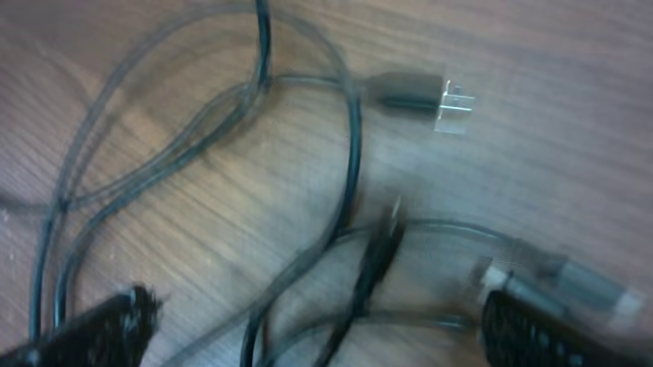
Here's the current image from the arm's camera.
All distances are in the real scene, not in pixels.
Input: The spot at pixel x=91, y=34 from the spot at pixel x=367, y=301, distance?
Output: About 190 millimeters
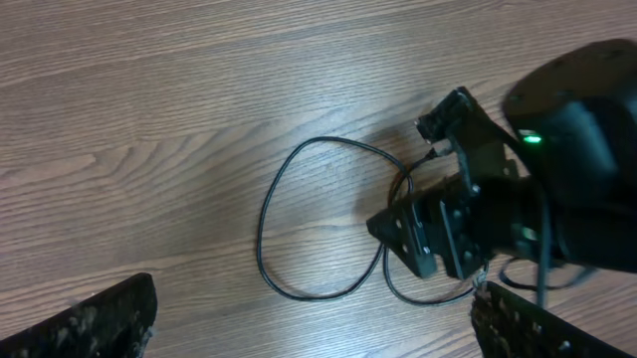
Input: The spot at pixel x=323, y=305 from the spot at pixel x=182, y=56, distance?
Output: About 316 millimeters
